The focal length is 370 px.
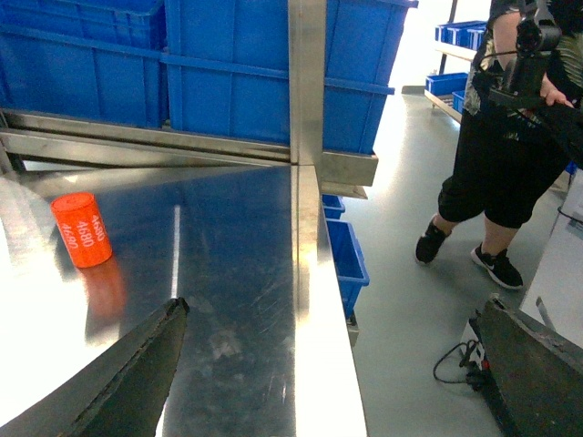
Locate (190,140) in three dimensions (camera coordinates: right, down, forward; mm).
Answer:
(-222, -182, 763)

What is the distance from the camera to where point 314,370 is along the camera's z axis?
324 millimetres

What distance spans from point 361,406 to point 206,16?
0.696 meters

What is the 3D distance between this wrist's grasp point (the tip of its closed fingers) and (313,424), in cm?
22.1

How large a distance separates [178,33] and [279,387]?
665mm

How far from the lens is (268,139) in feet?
2.627

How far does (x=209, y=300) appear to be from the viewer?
404 millimetres

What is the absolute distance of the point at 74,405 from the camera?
6.6 centimetres

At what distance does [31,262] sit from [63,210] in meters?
0.108

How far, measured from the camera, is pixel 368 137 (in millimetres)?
806

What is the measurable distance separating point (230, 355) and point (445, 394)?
111.7 cm

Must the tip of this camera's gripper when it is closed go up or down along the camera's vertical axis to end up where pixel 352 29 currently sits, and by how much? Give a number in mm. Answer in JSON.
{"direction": "up", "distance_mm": 401}

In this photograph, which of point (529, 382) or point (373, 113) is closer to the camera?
point (529, 382)

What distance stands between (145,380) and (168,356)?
10 millimetres

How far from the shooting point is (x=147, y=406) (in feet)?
0.274

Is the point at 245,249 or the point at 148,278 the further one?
the point at 245,249

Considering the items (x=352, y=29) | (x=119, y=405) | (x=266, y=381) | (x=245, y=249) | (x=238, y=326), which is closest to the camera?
(x=119, y=405)

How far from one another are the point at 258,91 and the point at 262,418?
632mm

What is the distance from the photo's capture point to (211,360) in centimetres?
33.4

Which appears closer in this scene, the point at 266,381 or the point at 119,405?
the point at 119,405

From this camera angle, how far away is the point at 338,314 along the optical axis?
384 mm

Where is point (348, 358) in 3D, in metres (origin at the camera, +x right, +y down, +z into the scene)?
(0.047, 0.120, 0.334)

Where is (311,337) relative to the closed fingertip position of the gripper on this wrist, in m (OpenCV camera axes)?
(0.005, 0.084, 0.256)

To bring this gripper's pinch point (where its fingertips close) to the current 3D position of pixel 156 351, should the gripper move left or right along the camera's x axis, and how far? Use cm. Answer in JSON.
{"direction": "left", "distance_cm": 4.2}

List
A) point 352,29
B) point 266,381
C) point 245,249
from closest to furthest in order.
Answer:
point 266,381
point 245,249
point 352,29

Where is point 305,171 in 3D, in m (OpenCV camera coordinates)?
(0.016, -0.111, 0.722)

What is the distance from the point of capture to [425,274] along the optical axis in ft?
5.719
